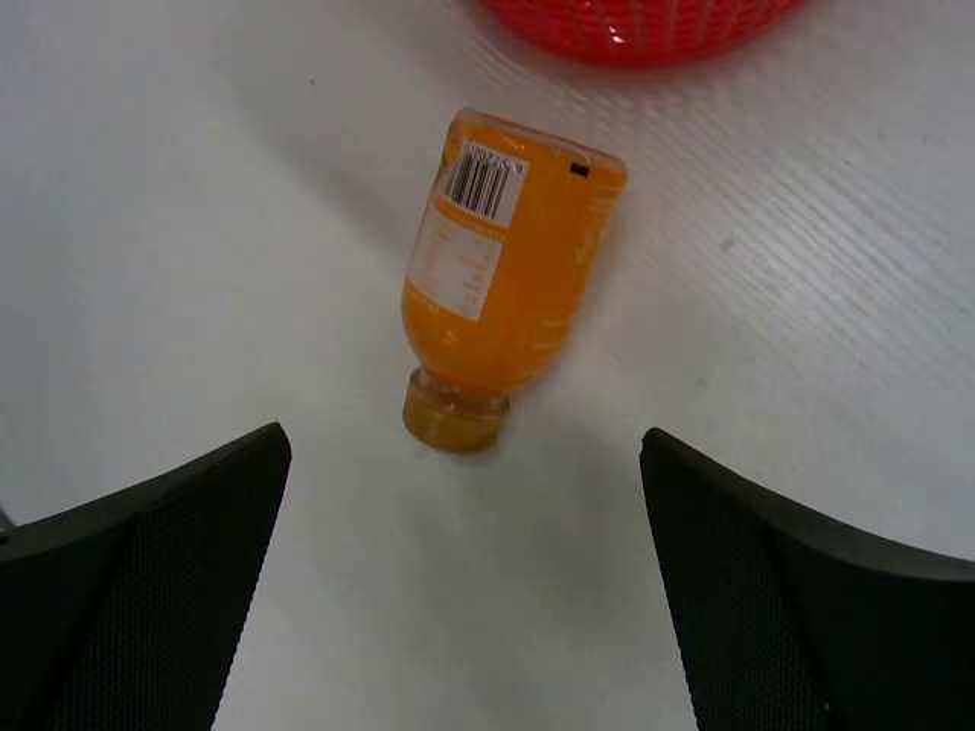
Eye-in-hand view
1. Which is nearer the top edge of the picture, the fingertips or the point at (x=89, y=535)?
the fingertips
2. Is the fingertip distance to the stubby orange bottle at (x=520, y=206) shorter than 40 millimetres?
no
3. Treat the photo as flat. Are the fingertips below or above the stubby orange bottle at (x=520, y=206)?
below
